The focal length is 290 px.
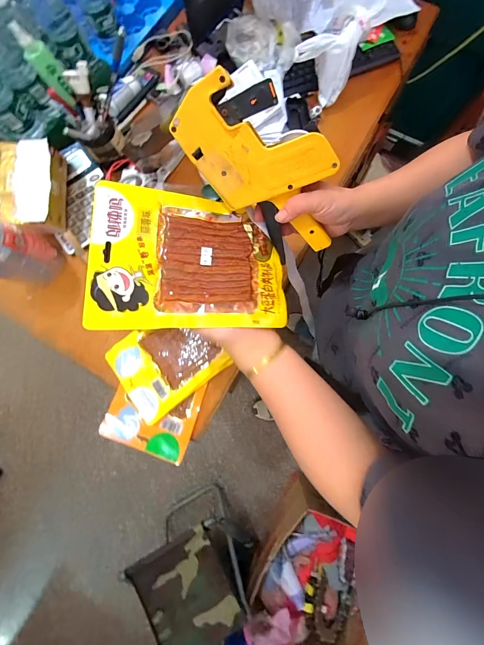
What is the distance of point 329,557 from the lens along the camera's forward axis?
108.9cm

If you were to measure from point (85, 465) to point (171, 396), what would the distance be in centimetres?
99.6

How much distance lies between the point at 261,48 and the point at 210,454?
4.354 ft

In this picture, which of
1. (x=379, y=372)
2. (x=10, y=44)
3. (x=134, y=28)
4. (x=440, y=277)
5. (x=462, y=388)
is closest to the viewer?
(x=462, y=388)

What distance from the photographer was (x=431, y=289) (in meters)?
0.23

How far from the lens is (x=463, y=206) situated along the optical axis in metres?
0.21

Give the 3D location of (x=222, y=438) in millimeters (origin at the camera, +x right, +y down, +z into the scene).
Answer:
(-69, 445, 1304)

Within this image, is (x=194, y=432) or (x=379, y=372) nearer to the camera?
(x=379, y=372)

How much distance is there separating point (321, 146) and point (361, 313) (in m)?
0.19

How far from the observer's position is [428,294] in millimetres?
227

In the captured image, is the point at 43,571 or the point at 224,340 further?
the point at 43,571

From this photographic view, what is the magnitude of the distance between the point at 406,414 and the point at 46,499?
1.55 meters

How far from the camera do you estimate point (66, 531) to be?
52.68 inches

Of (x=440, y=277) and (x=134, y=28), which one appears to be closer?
(x=440, y=277)

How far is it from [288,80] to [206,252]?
1.817 ft

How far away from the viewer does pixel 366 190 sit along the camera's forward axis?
323mm

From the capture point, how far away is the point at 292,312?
4.128 ft

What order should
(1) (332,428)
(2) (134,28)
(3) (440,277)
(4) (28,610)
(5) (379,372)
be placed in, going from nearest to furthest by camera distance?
(3) (440,277), (5) (379,372), (1) (332,428), (2) (134,28), (4) (28,610)

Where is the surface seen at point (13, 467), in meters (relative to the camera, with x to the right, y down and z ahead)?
(-0.923, 0.557, 1.378)

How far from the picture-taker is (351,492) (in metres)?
0.31

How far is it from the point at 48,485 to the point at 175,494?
20.68 inches

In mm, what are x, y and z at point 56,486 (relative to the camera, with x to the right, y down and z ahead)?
(-735, 623, 1354)

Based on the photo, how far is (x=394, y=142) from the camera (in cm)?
121.2
